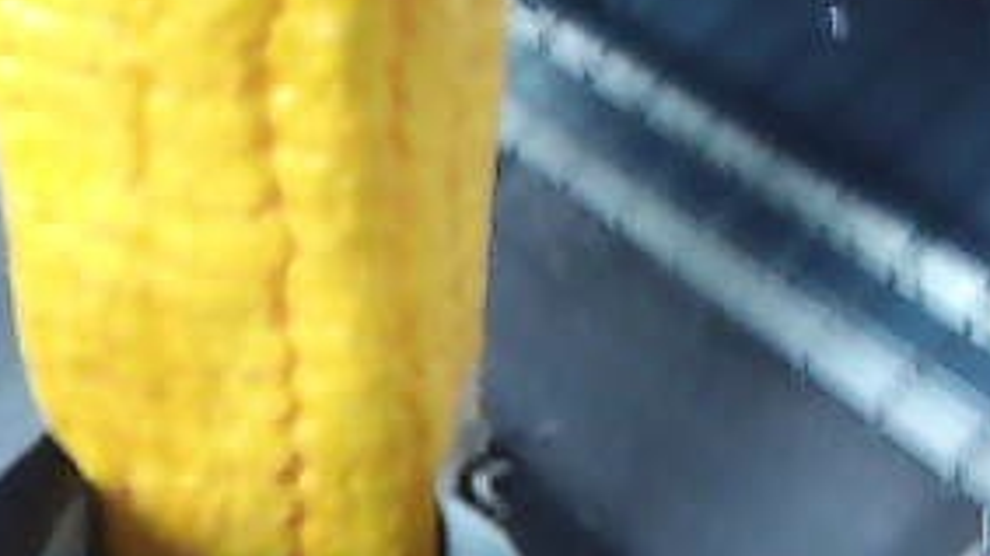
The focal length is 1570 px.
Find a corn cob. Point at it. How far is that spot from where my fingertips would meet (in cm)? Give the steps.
Where the fingertips would meet: pixel (274, 466), depth ≈ 13.4 cm
Corn cob: pixel (232, 152), depth ≈ 10.0 cm
Forward = object depth - fingertip depth = 10.0 - 13.4 = -3.4 cm
Right of the fingertips ≈ -0.3 cm
Down from the fingertips ≈ -2.7 cm
Distance = sqrt(forward^2 + right^2 + down^2) = sqrt((-3.4)^2 + (-0.3)^2 + (-2.7)^2) = 4.4 cm
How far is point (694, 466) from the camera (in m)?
0.486
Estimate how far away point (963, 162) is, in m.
0.494
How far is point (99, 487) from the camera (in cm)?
11.5
